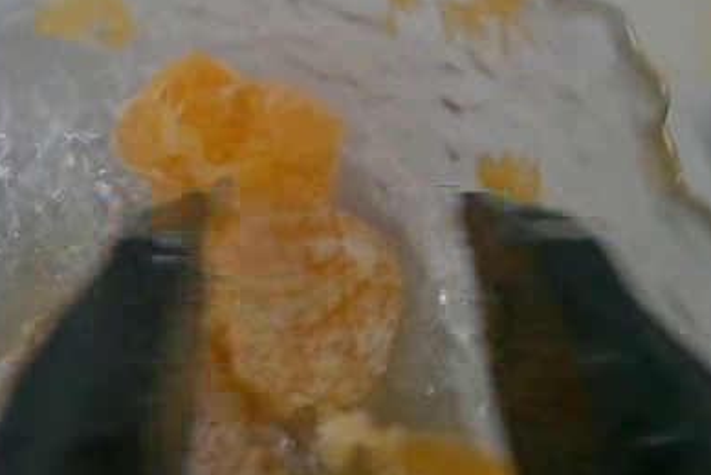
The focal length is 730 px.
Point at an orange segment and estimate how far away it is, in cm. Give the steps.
Pixel: (308, 296)
Edges: (302, 211), (309, 405)
Span in the image = √((309 - 302)² + (405 - 211)²) = 194 px
Physical span ≈ 3.7 cm
Depth = focal length · physical span / span in the image = 730 · 3.7 / 194 = 13.9 cm
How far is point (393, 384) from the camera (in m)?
0.14
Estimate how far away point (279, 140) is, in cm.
15.0
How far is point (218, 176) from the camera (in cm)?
14.8
